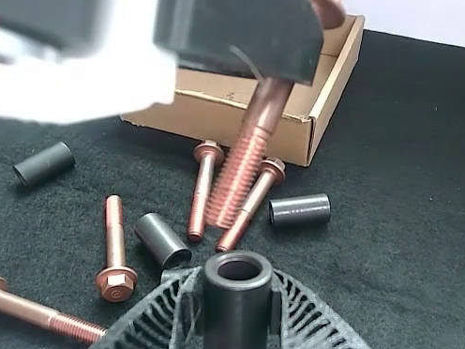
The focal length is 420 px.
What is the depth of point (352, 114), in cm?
35.1
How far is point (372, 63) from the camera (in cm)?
40.6
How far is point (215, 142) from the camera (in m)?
0.311
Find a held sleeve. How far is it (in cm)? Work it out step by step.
Pixel: (236, 319)
Endpoints: (201, 315), (269, 322)
Size in the image = √((269 - 201)² + (322 - 315)²) = 68 px
Real size ≈ 1.9 cm
Distance = focal length · real size / size in the image = 420 · 1.9 / 68 = 11.7 cm
